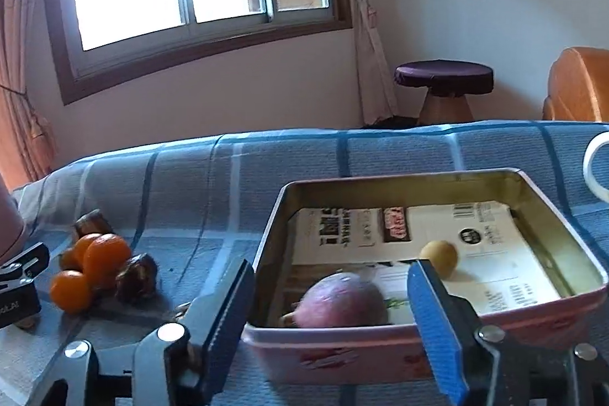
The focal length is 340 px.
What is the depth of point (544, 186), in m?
0.275
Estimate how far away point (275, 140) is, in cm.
33.2
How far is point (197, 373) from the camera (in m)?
0.062
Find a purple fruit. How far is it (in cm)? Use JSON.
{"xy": [338, 300], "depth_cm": 15.9}
